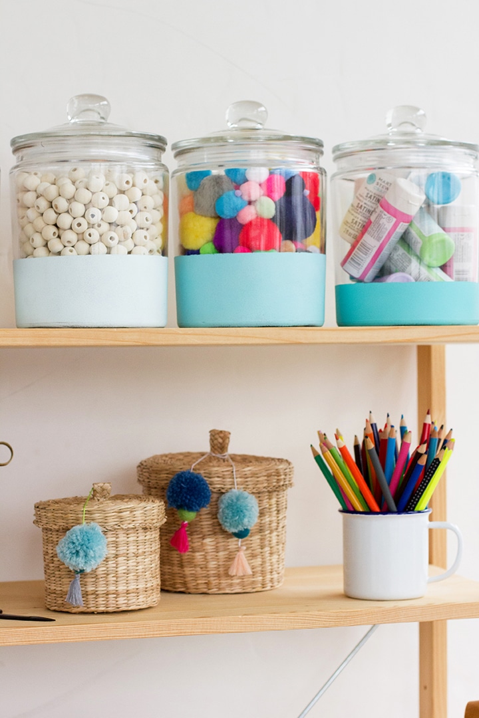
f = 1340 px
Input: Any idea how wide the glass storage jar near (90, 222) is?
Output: 14 cm.
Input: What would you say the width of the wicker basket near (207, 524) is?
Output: 16 cm.
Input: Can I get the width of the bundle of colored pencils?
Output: 13 cm.
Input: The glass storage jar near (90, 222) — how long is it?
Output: 21 cm.
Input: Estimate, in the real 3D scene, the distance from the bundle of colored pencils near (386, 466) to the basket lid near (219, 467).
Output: 17 cm.
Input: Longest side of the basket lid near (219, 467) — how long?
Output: 16 cm.
